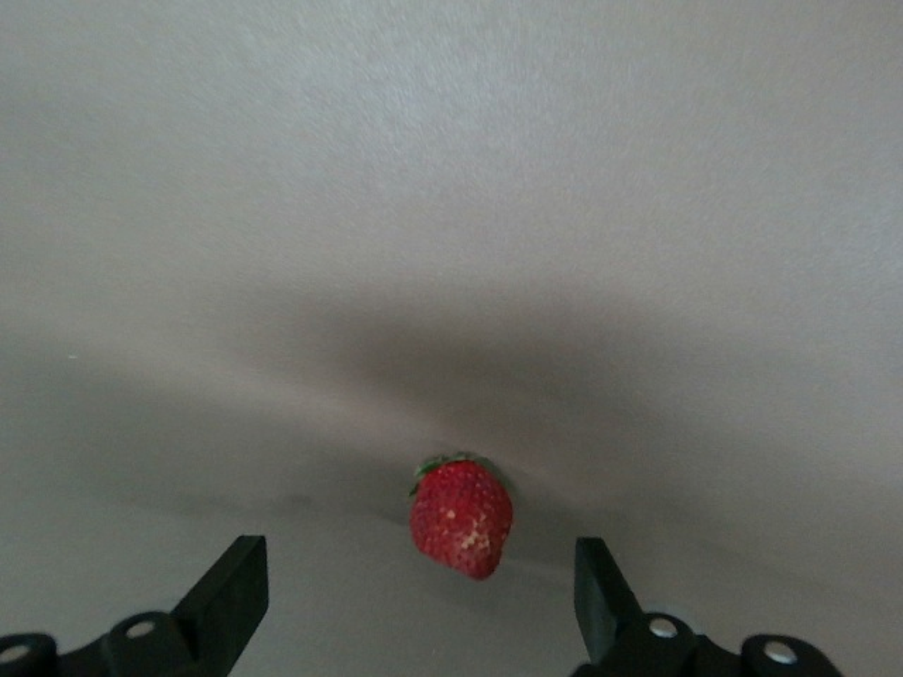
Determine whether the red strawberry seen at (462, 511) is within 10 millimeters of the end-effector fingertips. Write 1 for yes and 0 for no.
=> 0
